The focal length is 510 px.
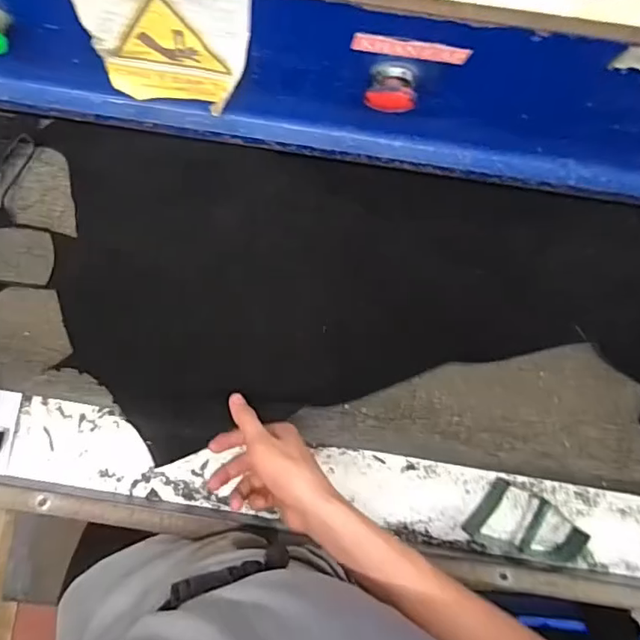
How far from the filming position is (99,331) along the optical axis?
0.539 metres

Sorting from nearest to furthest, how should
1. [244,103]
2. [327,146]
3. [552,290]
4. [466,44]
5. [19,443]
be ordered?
[466,44], [244,103], [327,146], [19,443], [552,290]

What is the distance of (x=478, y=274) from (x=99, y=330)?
1.396ft

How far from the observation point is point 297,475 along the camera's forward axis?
0.478 metres

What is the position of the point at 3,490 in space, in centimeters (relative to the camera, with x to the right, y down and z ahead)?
(-34.1, 18.1, 53.9)

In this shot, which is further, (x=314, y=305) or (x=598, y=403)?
(x=598, y=403)

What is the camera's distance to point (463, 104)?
0.432 m

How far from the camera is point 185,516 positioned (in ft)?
1.904

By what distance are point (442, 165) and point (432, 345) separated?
0.655 feet

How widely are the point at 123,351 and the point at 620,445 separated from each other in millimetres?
559

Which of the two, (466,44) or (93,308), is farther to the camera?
(93,308)

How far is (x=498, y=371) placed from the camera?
61.9 centimetres

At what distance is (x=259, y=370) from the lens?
1.874 feet

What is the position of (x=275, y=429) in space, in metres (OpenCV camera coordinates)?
(-0.048, 0.104, 0.522)

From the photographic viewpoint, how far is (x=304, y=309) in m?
0.576

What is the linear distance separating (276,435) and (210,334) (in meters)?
0.132

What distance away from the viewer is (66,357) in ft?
1.804

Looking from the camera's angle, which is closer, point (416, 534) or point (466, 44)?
point (466, 44)

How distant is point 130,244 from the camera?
533 mm

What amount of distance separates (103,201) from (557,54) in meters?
0.438

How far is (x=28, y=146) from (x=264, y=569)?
496 mm

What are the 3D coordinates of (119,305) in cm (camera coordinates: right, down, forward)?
(-22.1, -1.7, 54.0)

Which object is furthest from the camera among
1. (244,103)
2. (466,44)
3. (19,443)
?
(19,443)
